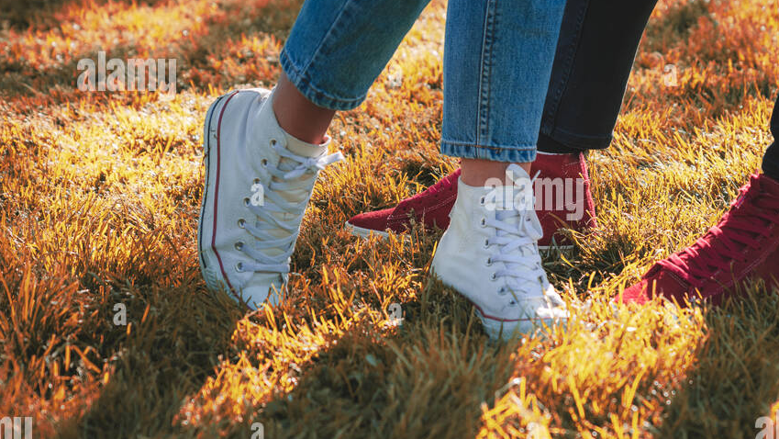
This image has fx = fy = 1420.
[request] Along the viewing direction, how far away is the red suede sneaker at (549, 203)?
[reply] Around 1.66 m.
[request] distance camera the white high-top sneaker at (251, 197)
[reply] Around 1.48 m.
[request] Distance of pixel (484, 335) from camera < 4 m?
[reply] Yes.
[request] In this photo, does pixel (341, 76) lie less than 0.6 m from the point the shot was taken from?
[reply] No.
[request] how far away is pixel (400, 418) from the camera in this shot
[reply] Somewhere near 1.31 m.
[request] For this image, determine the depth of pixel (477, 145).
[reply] I'd say 1.43 m.
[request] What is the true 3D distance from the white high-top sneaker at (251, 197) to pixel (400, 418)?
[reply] About 0.32 m.
